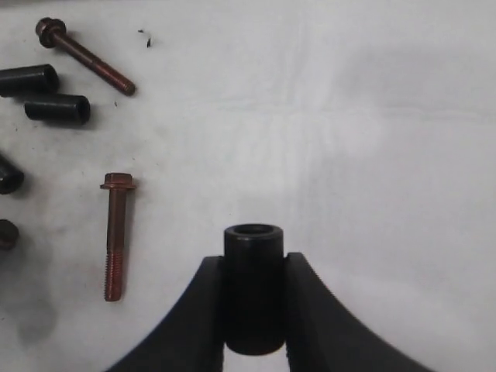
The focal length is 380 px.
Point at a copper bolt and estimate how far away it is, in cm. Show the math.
Position in the image: (118, 184)
Endpoints: (118, 173), (118, 300)
Apparent size = 300 - 173 = 127 px
True size ≈ 6.9 cm
Distance = focal length * true size / apparent size = 380 * 6.9 / 127 = 20.6 cm
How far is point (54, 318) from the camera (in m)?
0.21
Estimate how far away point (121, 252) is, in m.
0.21
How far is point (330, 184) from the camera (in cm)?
21.4
